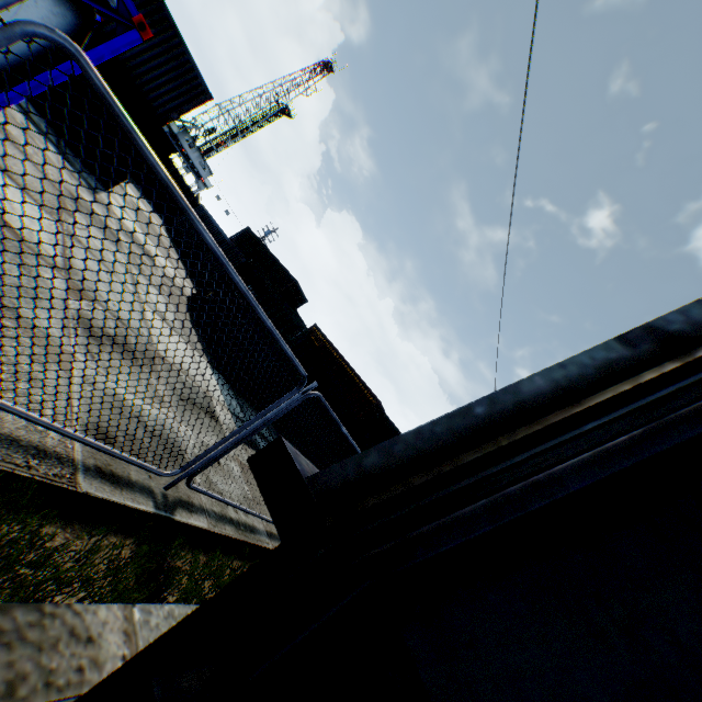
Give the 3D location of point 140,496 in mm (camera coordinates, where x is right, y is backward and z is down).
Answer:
(-2246, -3754, 1554)

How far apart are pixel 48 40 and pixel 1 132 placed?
7.92 m

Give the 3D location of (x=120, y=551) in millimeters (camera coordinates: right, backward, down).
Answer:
(-2101, -3193, 1821)

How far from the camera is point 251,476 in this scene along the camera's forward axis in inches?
293

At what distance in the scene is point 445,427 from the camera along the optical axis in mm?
801

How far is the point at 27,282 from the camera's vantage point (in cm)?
438

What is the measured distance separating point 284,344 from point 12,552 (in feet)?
8.37

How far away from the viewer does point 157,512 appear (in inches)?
151

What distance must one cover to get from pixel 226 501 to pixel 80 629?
11.3 ft

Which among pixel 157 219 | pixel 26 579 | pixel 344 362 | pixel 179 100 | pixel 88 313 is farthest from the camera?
pixel 344 362

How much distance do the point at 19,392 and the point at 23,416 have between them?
0.53 metres

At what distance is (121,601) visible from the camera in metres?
2.77

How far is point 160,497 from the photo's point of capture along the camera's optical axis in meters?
4.06

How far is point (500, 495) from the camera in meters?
0.92

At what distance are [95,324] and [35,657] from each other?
487cm

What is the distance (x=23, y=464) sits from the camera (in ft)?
8.93

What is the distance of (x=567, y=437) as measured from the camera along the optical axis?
0.75m

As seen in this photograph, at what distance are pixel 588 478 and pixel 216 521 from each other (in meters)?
5.12

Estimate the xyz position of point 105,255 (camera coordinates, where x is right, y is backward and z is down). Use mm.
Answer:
(-5571, -7977, -2181)

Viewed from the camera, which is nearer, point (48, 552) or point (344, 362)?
point (48, 552)

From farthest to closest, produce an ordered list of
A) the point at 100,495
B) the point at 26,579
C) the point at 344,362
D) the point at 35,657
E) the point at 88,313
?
the point at 344,362 → the point at 88,313 → the point at 100,495 → the point at 26,579 → the point at 35,657

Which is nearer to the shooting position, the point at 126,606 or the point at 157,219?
the point at 126,606
